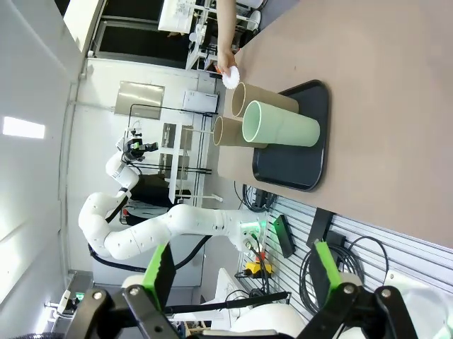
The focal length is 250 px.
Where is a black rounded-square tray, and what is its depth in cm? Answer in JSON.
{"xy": [282, 165], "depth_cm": 68.4}
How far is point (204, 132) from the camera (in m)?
4.506
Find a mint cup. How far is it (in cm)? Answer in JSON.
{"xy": [267, 123], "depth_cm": 47.9}
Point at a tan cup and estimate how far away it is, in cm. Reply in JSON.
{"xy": [245, 93], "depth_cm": 55.4}
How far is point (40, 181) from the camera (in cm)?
275.7
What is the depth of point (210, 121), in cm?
456.2
